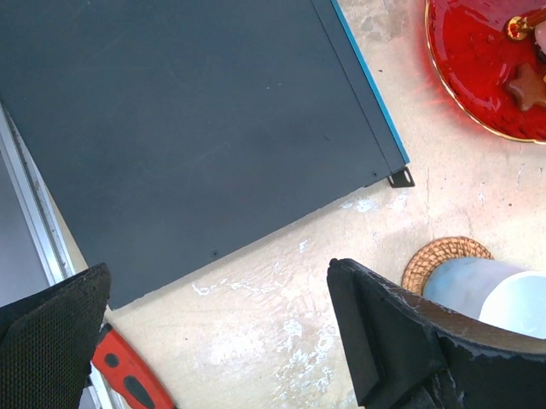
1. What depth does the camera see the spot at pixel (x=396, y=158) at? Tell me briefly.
Seen from the camera, the spot at pixel (x=396, y=158) lies at a depth of 32.9 centimeters.
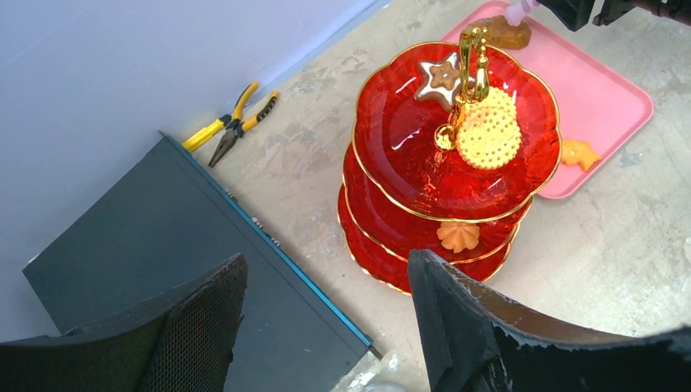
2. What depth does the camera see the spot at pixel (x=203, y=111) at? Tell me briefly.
Seen from the camera, the spot at pixel (x=203, y=111) lies at a depth of 59.8 centimeters.
